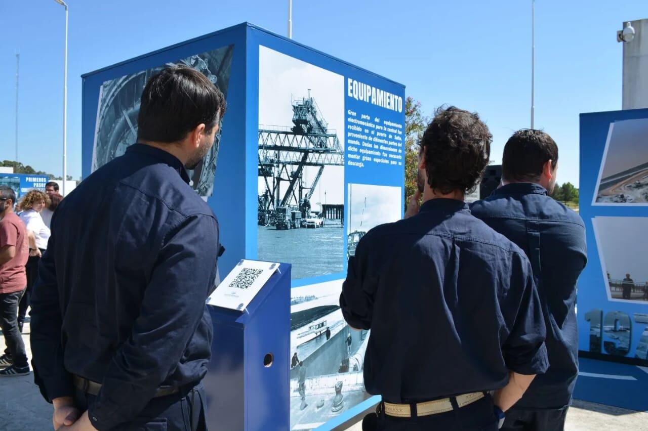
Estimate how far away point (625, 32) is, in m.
7.285
